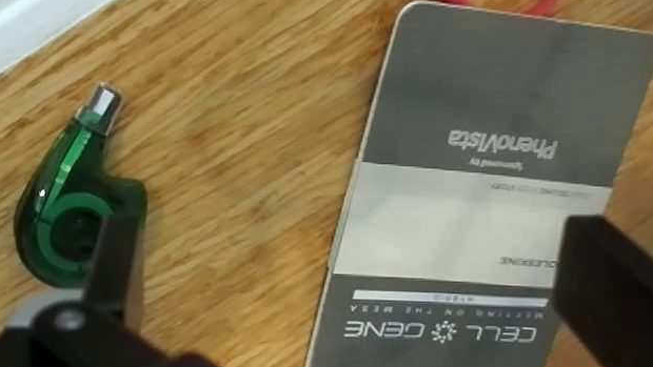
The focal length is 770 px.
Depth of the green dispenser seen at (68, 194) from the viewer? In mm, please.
286

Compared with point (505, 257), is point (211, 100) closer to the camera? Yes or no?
yes

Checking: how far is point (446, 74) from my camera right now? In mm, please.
329

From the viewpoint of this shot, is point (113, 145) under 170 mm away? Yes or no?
no

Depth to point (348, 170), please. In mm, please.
345

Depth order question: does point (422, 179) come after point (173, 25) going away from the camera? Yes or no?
yes

